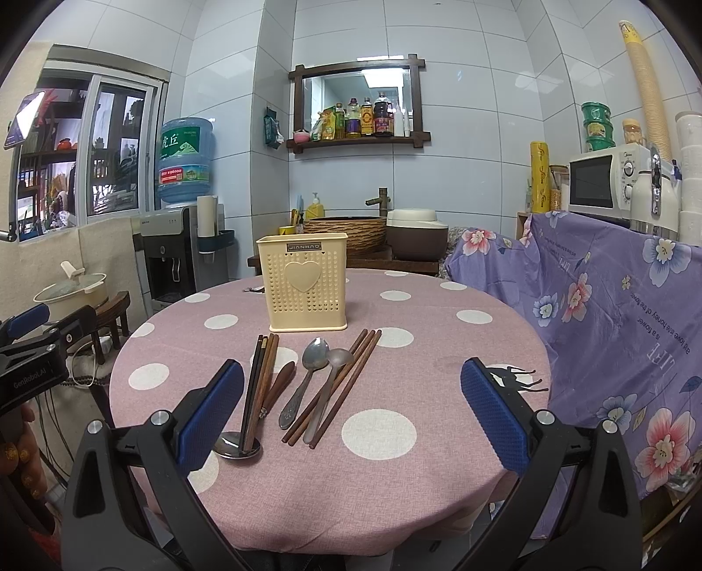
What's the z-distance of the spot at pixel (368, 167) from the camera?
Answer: It's roughly 1.347 meters from the lens.
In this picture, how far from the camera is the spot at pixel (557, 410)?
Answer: About 0.550 meters.
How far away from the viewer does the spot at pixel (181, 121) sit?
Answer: About 0.826 meters.
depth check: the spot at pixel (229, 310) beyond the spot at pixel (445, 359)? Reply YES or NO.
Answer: YES.
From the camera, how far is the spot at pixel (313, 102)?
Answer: Maybe 1.303 meters.
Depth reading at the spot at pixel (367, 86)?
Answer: I'd say 1.212 meters.
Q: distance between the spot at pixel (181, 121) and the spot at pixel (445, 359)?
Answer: That's roughly 1.263 meters.
